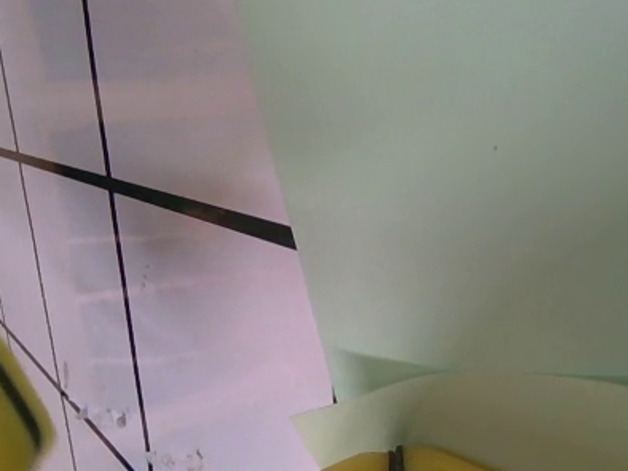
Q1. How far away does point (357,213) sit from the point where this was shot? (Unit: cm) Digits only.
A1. 9.3

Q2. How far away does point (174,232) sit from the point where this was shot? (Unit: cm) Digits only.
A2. 15.0

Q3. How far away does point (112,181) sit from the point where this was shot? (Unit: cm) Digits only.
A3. 17.8

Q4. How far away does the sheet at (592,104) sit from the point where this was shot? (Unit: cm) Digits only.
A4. 6.0

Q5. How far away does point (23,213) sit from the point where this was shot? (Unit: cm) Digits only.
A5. 27.4

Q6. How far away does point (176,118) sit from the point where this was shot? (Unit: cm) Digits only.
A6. 13.8

